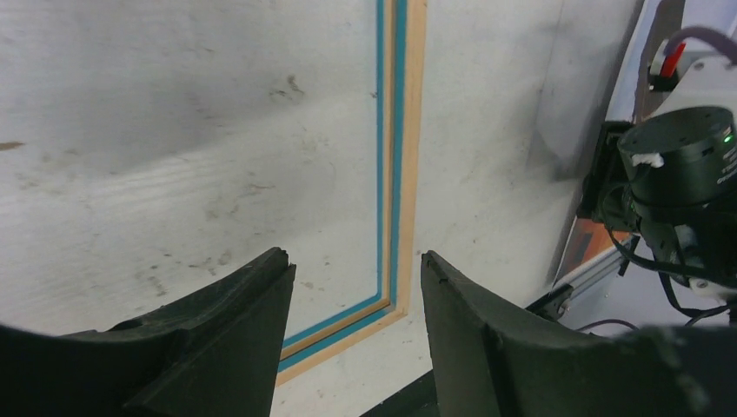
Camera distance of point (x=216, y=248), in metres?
0.221
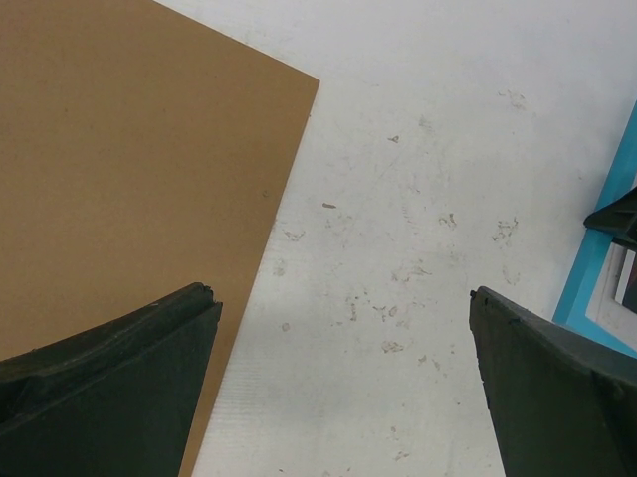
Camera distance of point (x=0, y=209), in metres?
0.310
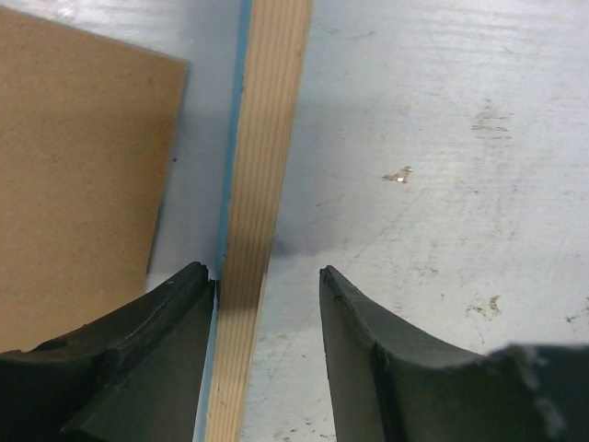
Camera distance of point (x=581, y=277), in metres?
0.205
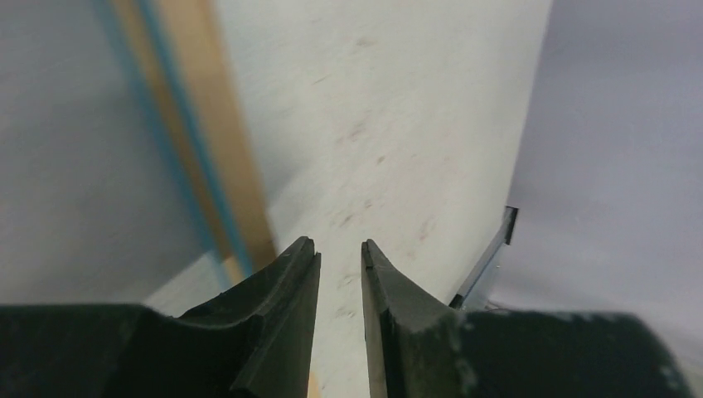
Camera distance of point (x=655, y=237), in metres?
0.503
